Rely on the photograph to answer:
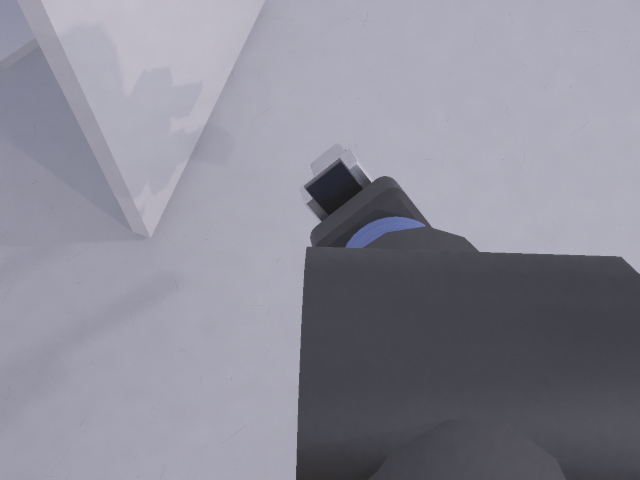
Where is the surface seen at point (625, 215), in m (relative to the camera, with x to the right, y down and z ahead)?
(0.226, -0.018, 0.632)

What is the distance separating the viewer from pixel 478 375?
0.773 feet

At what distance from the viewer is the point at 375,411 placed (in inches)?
9.20

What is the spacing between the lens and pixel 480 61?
682 millimetres

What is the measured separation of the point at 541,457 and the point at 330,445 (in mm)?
57

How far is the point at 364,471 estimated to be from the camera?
235 mm

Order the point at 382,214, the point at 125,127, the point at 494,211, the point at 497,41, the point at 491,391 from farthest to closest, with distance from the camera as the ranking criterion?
the point at 497,41
the point at 494,211
the point at 125,127
the point at 382,214
the point at 491,391

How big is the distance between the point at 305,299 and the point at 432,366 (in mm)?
41

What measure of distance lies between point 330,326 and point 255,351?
35.7 centimetres

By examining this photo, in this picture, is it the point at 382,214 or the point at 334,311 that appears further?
the point at 382,214

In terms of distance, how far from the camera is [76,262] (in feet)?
2.02

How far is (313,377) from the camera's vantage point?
0.23 m

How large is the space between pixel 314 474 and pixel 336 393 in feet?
0.08

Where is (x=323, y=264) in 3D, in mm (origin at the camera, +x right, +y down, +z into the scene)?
(1, 7, 260)

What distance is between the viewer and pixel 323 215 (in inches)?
16.61

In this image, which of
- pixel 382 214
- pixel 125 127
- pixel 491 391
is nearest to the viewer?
pixel 491 391

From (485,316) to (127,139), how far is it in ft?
1.08

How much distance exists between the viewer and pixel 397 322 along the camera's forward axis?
0.24 meters

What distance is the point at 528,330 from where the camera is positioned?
240 mm

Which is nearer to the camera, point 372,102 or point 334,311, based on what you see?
point 334,311

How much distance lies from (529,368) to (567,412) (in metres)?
0.01

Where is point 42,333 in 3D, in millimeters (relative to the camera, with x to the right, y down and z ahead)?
(-193, 65, 594)

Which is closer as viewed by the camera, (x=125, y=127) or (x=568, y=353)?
(x=568, y=353)
